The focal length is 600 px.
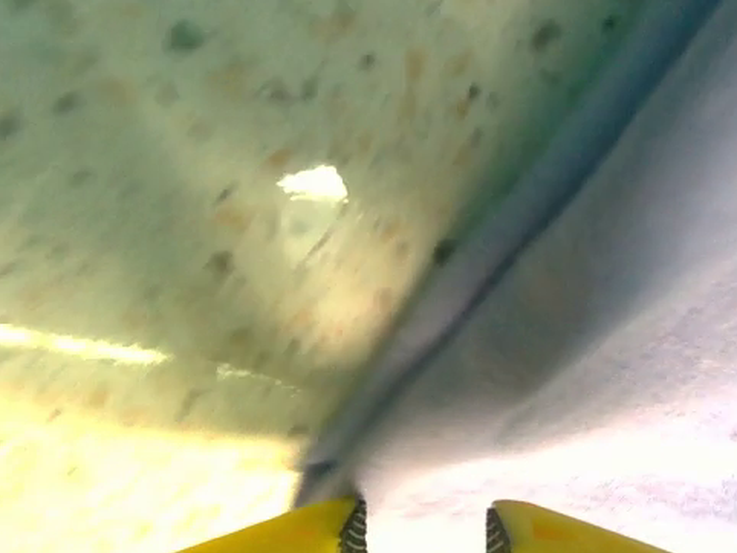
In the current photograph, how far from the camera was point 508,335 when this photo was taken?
87 mm

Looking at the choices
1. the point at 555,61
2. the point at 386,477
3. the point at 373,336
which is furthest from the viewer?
the point at 386,477

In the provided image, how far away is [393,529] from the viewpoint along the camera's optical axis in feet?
0.410

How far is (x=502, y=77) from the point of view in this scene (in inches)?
2.47

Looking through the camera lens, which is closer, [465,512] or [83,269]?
[83,269]

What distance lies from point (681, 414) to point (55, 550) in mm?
120

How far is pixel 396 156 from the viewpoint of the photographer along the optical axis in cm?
6.7

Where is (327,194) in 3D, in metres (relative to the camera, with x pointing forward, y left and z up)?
(0.069, 0.004, 0.009)

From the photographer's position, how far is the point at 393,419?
3.85 inches

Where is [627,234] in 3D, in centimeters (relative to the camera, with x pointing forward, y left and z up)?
(7.7, -3.4, 0.6)

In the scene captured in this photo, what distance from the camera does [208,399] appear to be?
8.9 centimetres

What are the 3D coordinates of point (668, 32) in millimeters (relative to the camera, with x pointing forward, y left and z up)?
(62, -32, 26)

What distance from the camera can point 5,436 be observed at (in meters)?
0.087

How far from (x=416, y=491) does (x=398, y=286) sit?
0.054 m

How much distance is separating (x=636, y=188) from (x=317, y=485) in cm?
7.5

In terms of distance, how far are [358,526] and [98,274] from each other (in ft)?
0.168

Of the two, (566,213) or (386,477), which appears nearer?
(566,213)

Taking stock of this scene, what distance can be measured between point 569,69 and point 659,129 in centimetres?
1.4

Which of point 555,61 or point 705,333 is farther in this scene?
point 705,333

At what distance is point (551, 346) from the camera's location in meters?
0.089

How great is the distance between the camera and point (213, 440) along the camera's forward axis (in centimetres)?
9.5

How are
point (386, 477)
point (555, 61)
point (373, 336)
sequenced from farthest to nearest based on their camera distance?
point (386, 477) → point (373, 336) → point (555, 61)

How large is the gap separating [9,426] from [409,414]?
5.8 centimetres
